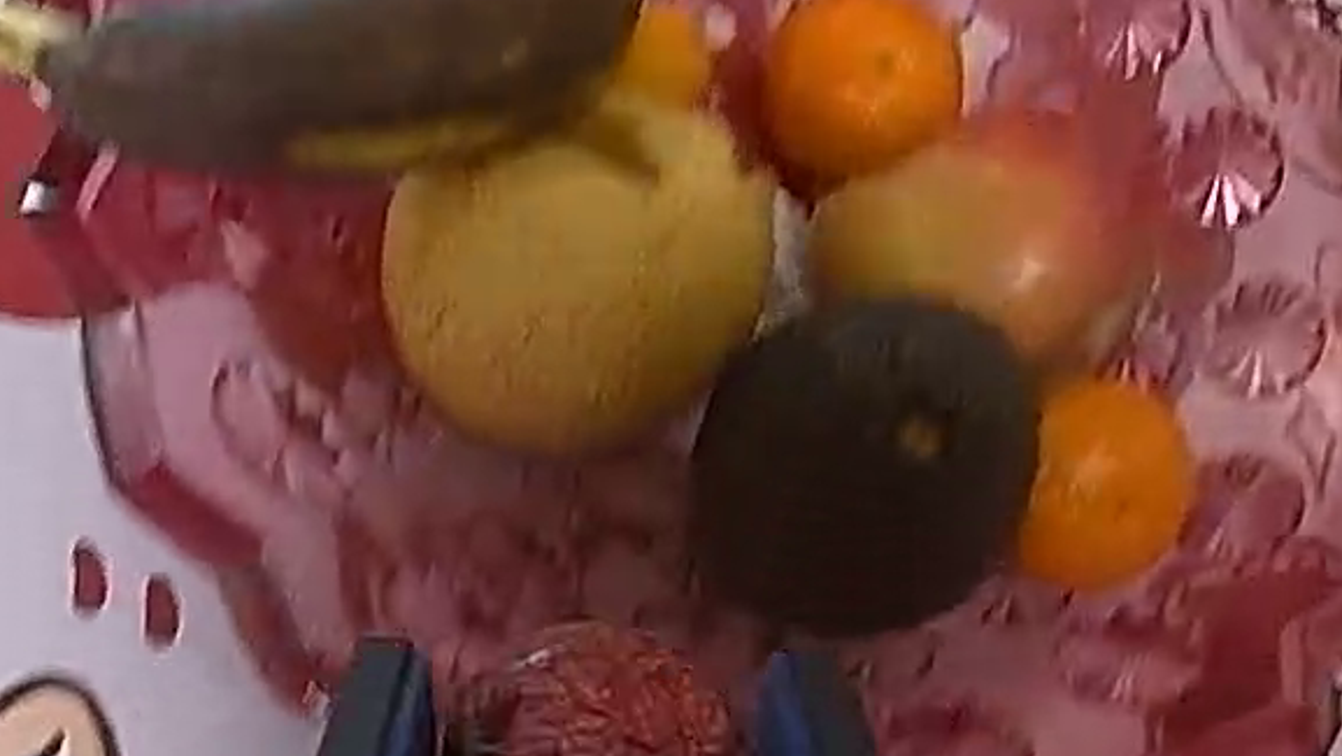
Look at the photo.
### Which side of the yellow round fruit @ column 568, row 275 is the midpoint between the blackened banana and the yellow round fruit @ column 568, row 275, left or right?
left

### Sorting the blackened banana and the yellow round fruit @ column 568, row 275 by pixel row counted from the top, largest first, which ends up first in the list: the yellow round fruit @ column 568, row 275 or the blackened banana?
the yellow round fruit

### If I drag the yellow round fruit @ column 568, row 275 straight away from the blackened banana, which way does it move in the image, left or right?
right

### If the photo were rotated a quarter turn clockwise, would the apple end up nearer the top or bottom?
bottom

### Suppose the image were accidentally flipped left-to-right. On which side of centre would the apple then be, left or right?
left

